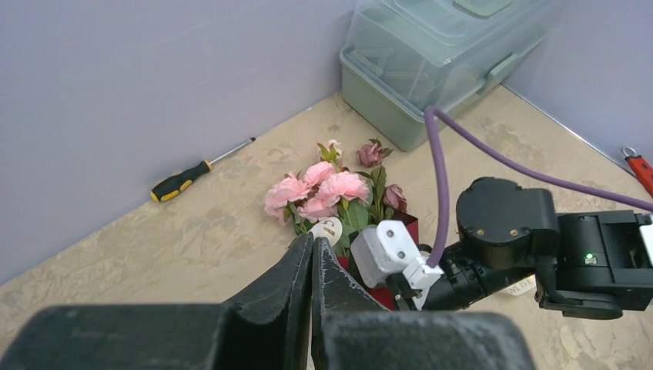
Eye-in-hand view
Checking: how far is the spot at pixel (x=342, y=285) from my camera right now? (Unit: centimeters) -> I'd say 8.7 cm.
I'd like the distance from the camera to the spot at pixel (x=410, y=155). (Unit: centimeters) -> That's 63.6 cm.
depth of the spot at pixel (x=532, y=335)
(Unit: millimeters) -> Somewhere near 488 mm.
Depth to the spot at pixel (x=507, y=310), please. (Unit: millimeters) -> The camera is 505 mm from the spot at pixel (x=507, y=310).
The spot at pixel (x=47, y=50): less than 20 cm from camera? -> nope
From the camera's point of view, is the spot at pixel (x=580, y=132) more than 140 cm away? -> nope
